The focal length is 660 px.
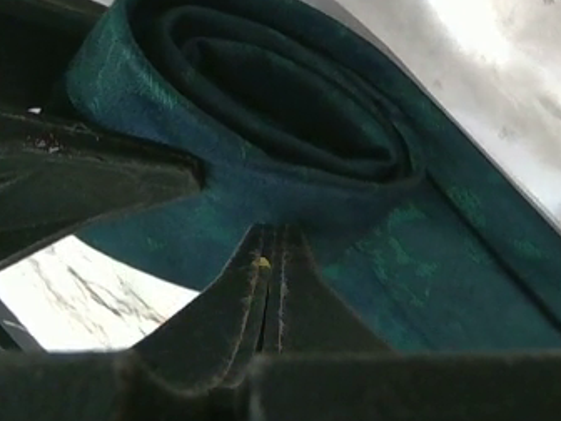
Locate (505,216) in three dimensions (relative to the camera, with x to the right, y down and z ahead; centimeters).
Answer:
(5.7, 0.1, 16.6)

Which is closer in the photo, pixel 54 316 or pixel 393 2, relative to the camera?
pixel 393 2

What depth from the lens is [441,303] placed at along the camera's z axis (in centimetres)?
18.5

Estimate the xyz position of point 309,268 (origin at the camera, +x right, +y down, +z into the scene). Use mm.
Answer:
(5, 10, 114)

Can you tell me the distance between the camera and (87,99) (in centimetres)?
13.5

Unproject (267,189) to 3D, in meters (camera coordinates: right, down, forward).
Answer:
(-0.003, -0.005, 0.140)

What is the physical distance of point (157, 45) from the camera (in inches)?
5.08

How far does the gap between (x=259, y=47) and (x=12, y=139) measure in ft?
0.180

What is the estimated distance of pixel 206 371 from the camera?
73 mm

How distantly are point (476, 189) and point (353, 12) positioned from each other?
2.17 inches

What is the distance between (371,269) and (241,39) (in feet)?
0.257

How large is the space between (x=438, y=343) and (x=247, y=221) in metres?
0.077

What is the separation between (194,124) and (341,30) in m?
0.049

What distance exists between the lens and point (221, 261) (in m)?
0.165

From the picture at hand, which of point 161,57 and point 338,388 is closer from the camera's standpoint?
point 338,388

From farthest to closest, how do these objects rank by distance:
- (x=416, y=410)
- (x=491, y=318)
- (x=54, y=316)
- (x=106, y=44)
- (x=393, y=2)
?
(x=54, y=316) → (x=491, y=318) → (x=393, y=2) → (x=106, y=44) → (x=416, y=410)

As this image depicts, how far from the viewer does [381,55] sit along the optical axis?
0.524 ft

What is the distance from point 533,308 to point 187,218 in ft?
0.305

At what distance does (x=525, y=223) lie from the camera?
16.4 centimetres

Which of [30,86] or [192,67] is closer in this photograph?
[192,67]

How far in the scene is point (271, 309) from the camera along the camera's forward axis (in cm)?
9.6

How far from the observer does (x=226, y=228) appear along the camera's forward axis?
0.508ft

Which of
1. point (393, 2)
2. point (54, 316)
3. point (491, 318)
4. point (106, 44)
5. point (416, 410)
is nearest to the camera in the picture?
point (416, 410)
